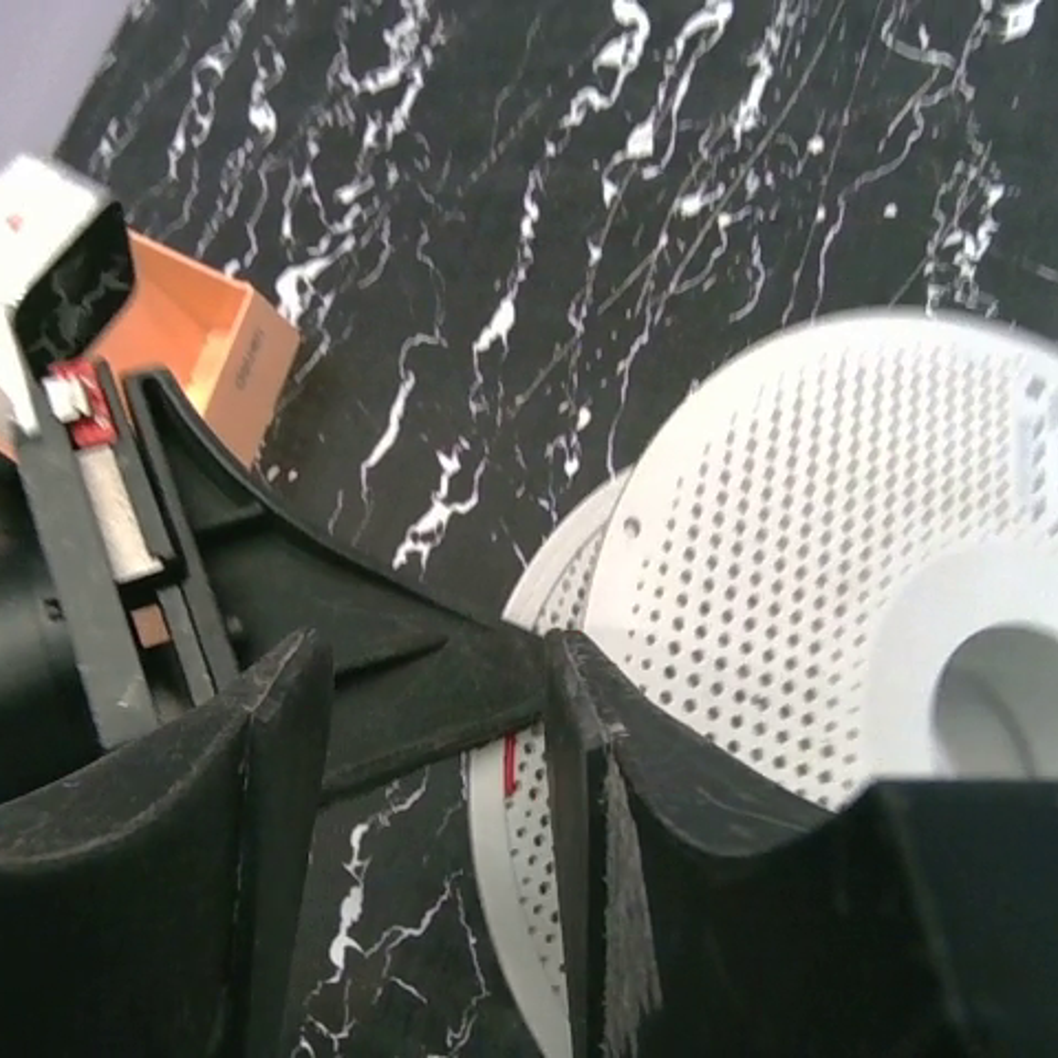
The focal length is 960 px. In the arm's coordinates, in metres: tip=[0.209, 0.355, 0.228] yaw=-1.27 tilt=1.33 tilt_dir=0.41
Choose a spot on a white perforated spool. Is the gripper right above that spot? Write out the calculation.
White perforated spool: at (510, 821)
Spot straight below the gripper: (716, 825)
Offset right in the picture ≈ -0.018 m
Offset up in the picture ≈ -0.015 m
Picture right, in the arm's axes = (cos(yaw), sin(yaw)) = (cos(-1.27), sin(-1.27)) = (0.296, -0.955)
Picture up, in the arm's axes = (-sin(yaw), cos(yaw)) = (0.955, 0.296)
Move = offset right × picture right + offset up × picture up = -0.018 × (0.296, -0.955) + (-0.015) × (0.955, 0.296) = (-0.020, 0.013) m
Target = tip + move = (0.209, 0.355) + (-0.020, 0.013) = (0.189, 0.368) m
Length of the move = √((-0.020)² + 0.013²) = 0.024 m
Lined up (within 0.02 m)? 0.024 ≥ 0.02, so no
